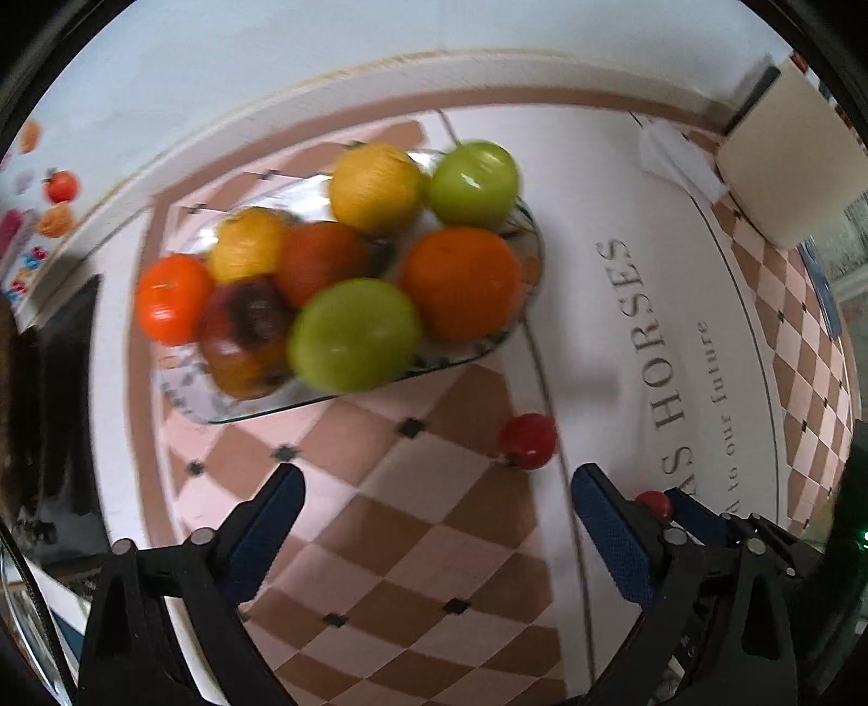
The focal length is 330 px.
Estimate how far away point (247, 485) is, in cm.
19.0
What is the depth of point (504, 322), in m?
0.17
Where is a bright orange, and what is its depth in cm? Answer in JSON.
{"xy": [173, 292], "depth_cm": 15.7}
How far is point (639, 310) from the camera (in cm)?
20.6
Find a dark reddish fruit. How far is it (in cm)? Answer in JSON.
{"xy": [529, 437], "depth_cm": 16.9}
